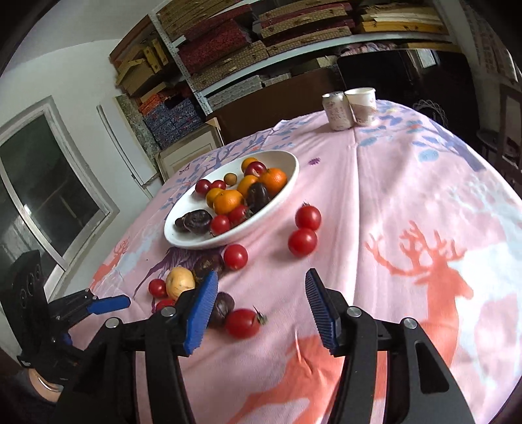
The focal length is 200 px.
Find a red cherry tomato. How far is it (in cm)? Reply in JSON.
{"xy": [303, 239], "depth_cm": 19.6}
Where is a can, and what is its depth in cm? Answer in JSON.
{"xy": [336, 105], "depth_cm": 38.0}
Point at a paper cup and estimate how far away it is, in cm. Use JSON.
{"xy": [361, 99], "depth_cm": 33.8}
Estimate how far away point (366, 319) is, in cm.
6.9
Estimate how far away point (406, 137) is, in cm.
26.8
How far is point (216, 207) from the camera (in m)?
0.291
